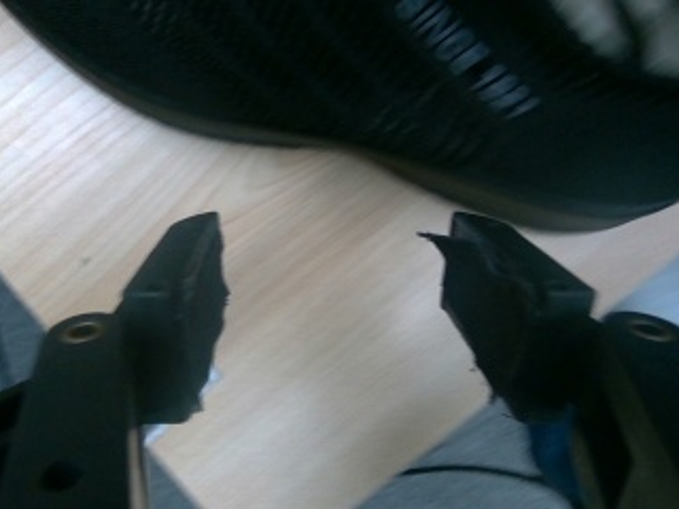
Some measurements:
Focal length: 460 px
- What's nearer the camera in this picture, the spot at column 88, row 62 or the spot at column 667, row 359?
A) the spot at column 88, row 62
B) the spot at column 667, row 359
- B
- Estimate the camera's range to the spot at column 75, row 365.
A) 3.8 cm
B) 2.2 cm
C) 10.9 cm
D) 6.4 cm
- D
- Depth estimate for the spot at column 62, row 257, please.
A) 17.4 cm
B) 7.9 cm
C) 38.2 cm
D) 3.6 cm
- A
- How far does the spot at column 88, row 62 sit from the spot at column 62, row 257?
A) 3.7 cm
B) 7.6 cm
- B
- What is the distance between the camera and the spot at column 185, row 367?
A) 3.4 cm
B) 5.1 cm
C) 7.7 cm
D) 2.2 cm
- C
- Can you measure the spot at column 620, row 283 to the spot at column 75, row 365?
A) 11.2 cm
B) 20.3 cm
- B
